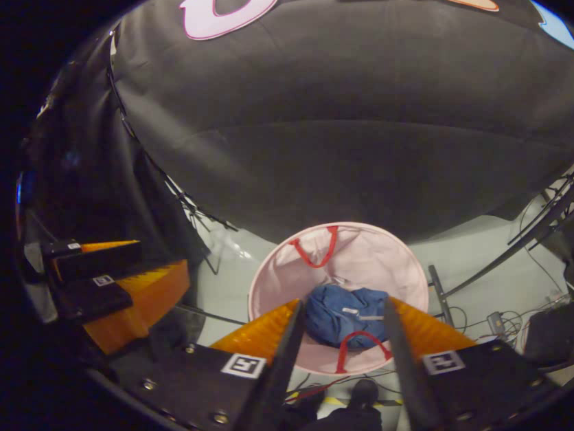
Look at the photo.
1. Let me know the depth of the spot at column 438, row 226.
27.5 inches
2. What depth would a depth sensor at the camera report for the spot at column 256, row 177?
27.5 inches
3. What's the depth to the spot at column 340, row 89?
14.7 inches
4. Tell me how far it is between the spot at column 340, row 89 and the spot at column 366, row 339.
32.0 inches
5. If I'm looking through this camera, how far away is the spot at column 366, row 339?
23.0 inches
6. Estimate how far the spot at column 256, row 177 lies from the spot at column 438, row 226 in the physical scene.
27.8 inches
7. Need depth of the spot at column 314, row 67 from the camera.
13.8 inches
